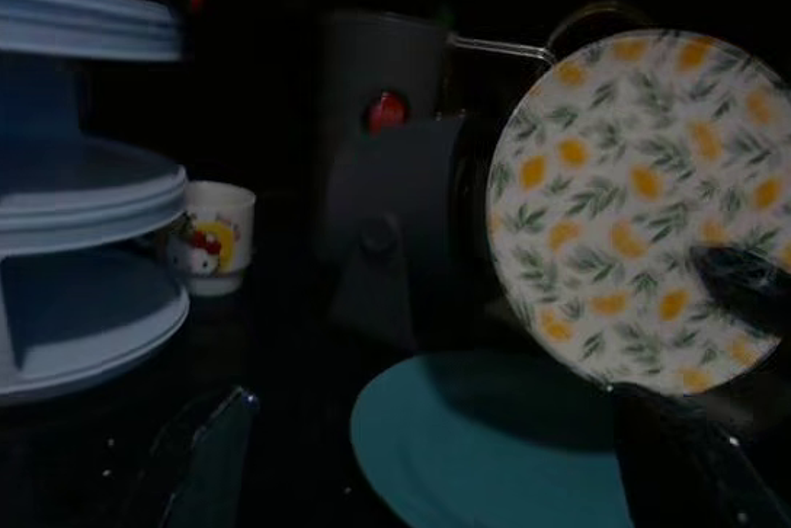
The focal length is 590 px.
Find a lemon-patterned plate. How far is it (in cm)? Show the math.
Position in the image: (660, 144)
Opposite edges: (565, 363), (746, 54)
Apparent span = sqrt((746 - 565)^2 + (363 - 54)^2) = 358 px
Real span: about 18.9 cm
Depth = focal length * real span / apparent span = 590 * 18.9 / 358 = 31.1 cm
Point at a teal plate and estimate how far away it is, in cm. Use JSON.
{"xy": [486, 447], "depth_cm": 34.4}
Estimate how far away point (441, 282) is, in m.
0.401
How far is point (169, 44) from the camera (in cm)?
34.2
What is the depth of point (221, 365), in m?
0.403
